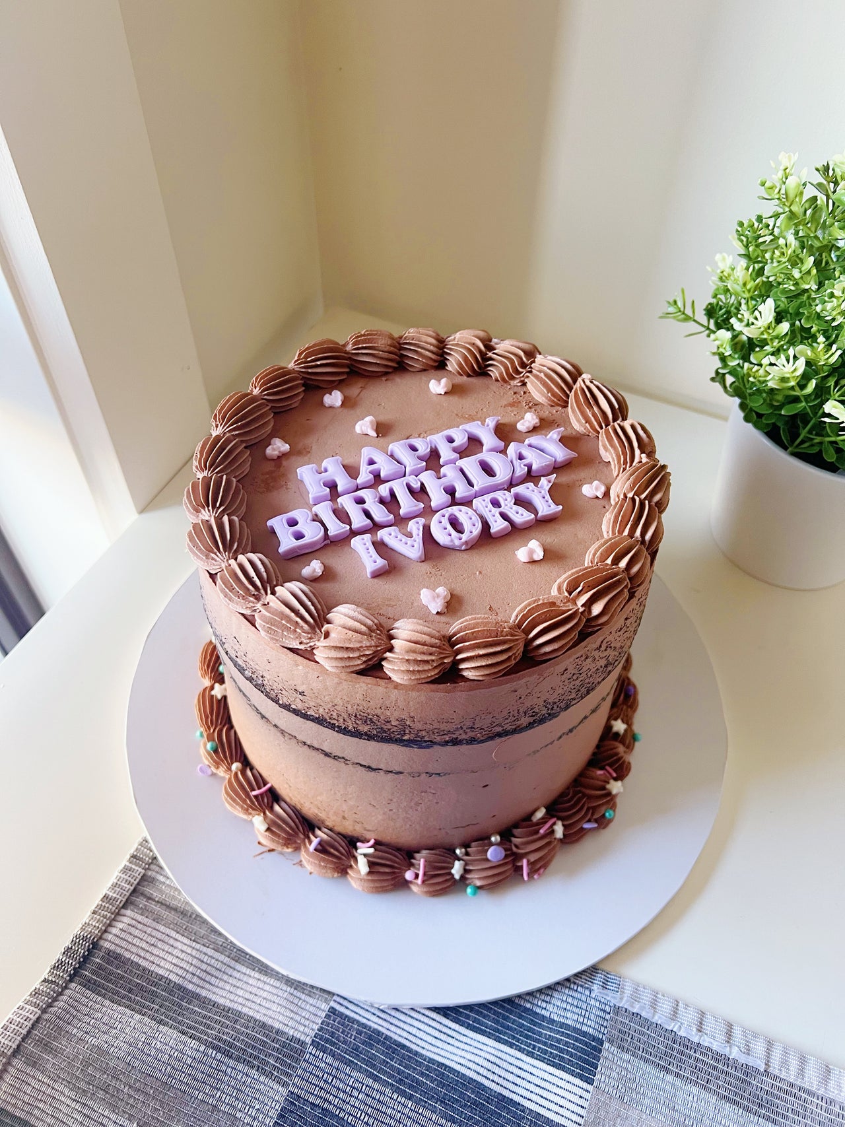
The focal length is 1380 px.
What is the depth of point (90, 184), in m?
0.543
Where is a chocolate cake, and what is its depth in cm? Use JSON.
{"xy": [424, 604], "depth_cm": 46.9}
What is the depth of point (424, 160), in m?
0.673
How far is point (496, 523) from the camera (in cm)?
49.0
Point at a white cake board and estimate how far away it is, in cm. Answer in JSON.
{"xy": [446, 924], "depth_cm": 50.0}
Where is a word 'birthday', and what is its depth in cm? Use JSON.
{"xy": [443, 490], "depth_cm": 50.2}
